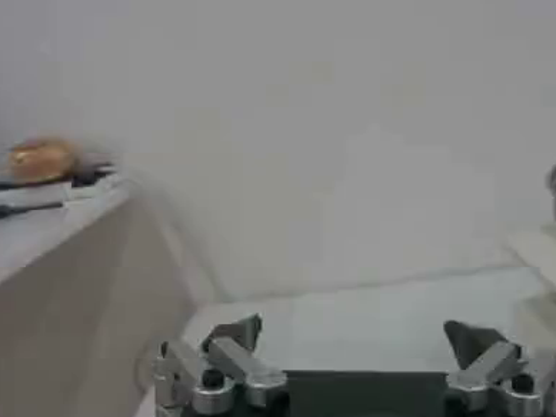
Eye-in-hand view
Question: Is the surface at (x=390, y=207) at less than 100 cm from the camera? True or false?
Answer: True.

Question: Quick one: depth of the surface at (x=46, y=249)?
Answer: Close to 51.9 cm.

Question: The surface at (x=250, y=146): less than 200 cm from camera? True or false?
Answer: True.

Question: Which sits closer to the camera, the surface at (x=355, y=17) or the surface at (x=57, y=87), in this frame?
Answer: I'd say the surface at (x=355, y=17).

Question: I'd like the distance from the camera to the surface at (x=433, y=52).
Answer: Depth: 59.7 cm.

